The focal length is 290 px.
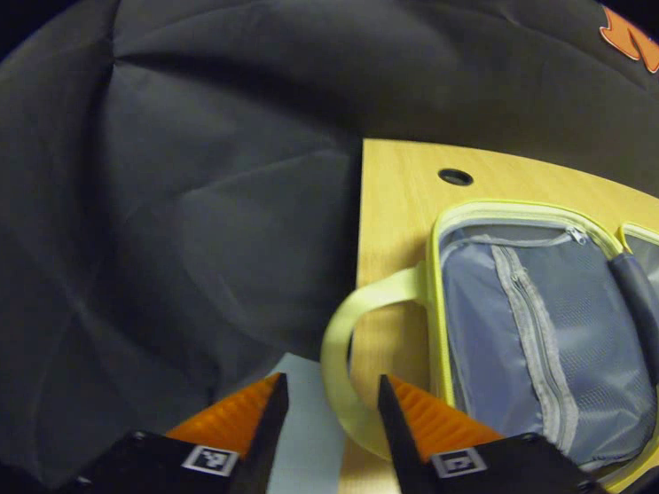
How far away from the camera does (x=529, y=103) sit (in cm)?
31.9

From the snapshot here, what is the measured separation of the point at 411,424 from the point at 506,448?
3.9 cm

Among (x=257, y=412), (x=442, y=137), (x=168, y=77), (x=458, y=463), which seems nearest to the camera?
(x=458, y=463)

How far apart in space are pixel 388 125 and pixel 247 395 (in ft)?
1.610

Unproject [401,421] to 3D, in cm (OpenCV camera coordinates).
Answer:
(2.7, 7.5, 8.6)

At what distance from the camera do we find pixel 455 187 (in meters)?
0.331

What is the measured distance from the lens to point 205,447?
6.3cm

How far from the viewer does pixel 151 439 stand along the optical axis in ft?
0.197

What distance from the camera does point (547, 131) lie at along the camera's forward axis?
0.346 m

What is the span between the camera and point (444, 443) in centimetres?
6.7

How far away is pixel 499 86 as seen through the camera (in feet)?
1.058

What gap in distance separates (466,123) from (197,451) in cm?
55.6

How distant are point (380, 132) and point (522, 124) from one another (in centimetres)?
25.9

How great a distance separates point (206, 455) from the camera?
0.058 metres

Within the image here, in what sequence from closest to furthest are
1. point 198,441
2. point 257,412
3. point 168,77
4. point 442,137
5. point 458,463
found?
point 458,463 < point 198,441 < point 257,412 < point 168,77 < point 442,137

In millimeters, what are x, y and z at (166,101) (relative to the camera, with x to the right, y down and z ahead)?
(-255, -265, 336)

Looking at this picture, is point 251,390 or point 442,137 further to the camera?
point 442,137

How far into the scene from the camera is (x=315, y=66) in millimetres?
361

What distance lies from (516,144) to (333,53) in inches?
14.02

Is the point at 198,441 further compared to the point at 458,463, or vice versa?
the point at 198,441

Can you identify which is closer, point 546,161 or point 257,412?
point 257,412

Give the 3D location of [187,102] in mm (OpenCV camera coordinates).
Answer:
(-223, -265, 355)

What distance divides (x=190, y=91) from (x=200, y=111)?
44 mm
